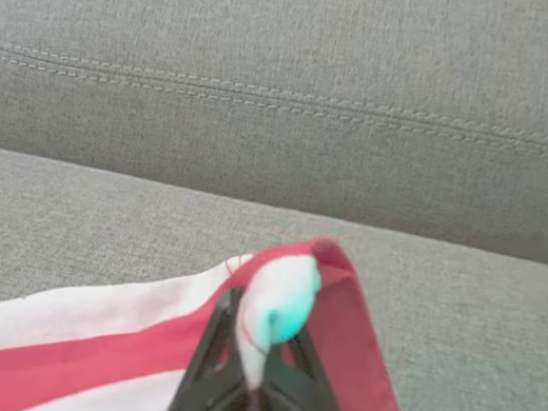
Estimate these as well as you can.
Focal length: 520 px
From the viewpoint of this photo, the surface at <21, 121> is 12.0 in away.
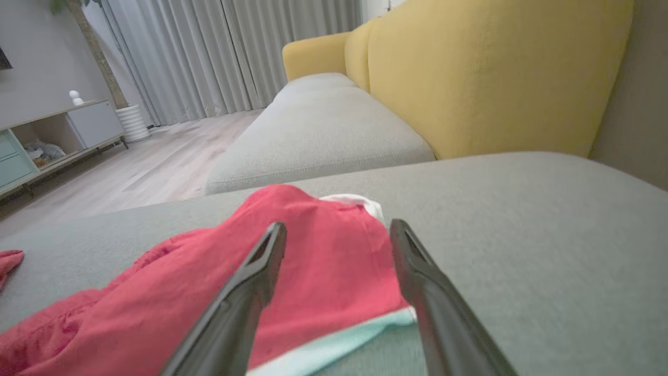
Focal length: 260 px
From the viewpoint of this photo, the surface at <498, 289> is 7.7 in away.
